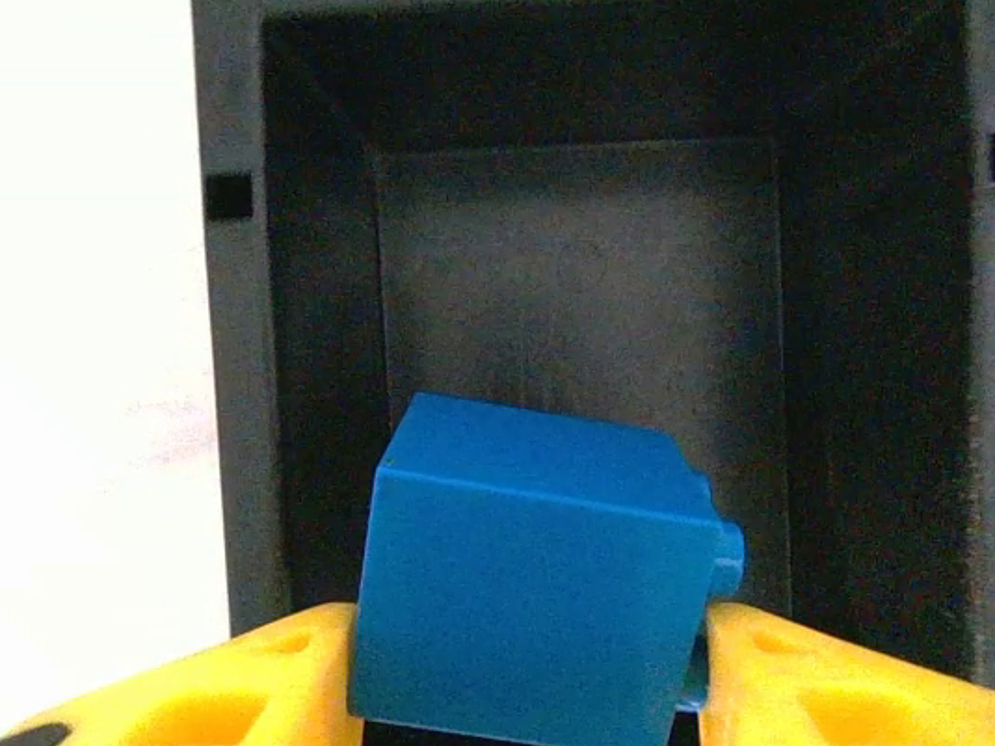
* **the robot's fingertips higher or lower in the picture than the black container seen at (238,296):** Lower
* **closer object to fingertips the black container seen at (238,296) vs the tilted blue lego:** The tilted blue lego
